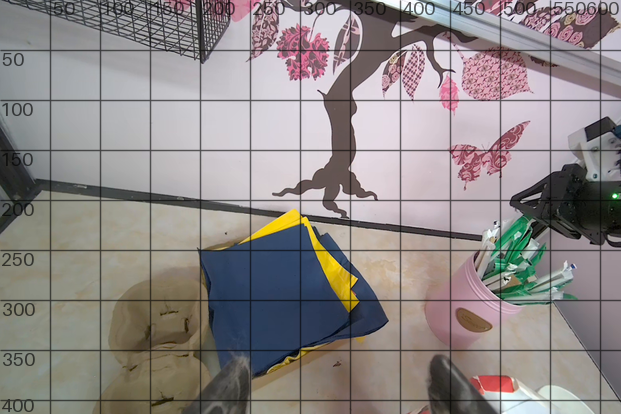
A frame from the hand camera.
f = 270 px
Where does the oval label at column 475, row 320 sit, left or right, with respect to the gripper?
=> right
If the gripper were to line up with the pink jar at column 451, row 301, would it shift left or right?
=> right
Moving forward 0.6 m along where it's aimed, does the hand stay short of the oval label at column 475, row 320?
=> No
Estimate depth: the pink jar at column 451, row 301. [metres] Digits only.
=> 0.469
